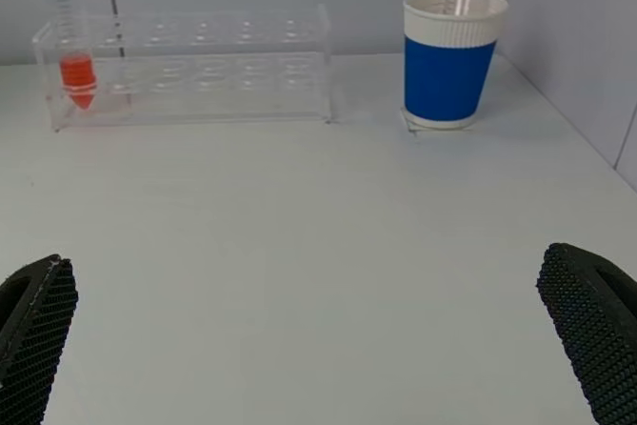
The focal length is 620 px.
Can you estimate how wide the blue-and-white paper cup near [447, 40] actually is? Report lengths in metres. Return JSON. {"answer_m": 0.063}
